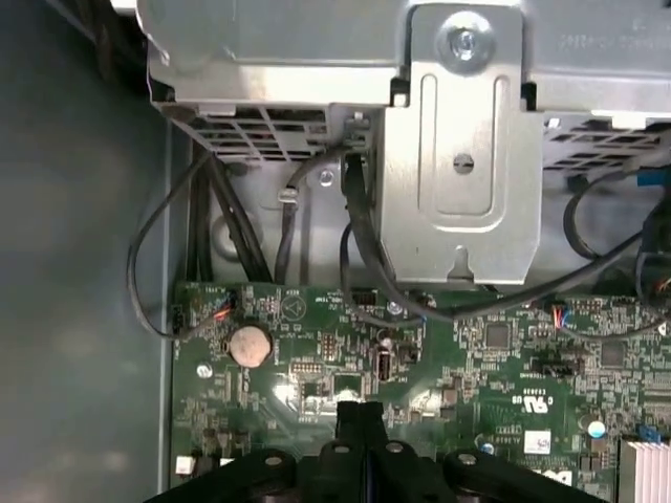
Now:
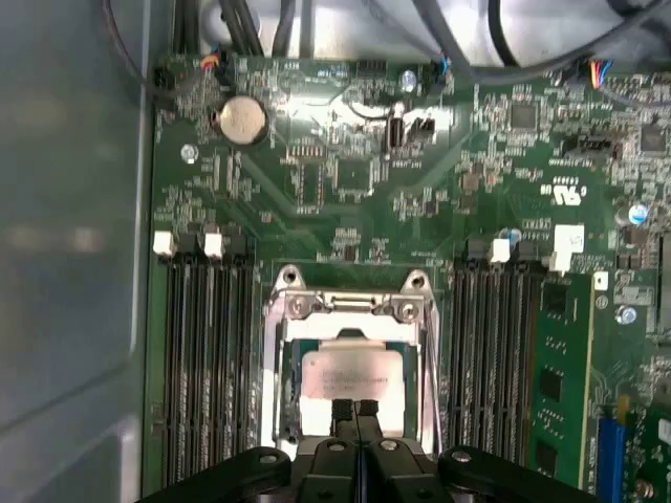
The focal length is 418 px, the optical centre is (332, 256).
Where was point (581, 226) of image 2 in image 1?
[548, 431]
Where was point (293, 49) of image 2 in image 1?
[293, 263]
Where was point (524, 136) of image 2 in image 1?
[498, 353]
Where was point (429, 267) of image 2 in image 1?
hidden
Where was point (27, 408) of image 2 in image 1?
out of view
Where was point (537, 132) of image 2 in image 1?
[509, 349]
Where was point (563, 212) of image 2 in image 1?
[532, 419]
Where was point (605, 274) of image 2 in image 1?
[569, 472]
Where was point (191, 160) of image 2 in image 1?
[206, 377]
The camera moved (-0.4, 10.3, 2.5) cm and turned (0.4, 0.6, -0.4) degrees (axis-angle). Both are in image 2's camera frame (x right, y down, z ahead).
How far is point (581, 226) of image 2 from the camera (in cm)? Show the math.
Same point in image 1: (548, 431)
Lens distortion: small
Without the rotation = (548, 431) rotated by (-0.4, -0.6, 0.4) degrees = (542, 435)
Disparity in y = 435 - 226 = 209 px
Pixels from centre = 435 - 256 = 179 px
Depth = (focal length · move down - pixels from centre · move ahead) / disparity = (418 · 10.3 - 179 · 2.5) / 209 = (4305.4 - 447.5) / 209 = 3857.9 / 209 = 18.5 cm
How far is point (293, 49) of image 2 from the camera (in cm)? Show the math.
Same point in image 1: (293, 263)
Lens distortion: small
Without the rotation = (293, 263) rotated by (-0.4, -0.6, 0.4) degrees = (289, 266)
Disparity in y = 266 - 49 = 217 px
Pixels from centre = 266 - 256 = 10 px
Depth = (focal length · move down - pixels from centre · move ahead) / disparity = (418 · 10.3 - 10 · 2.5) / 217 = (4305.4 - 25) / 217 = 4280.4 / 217 = 19.7 cm
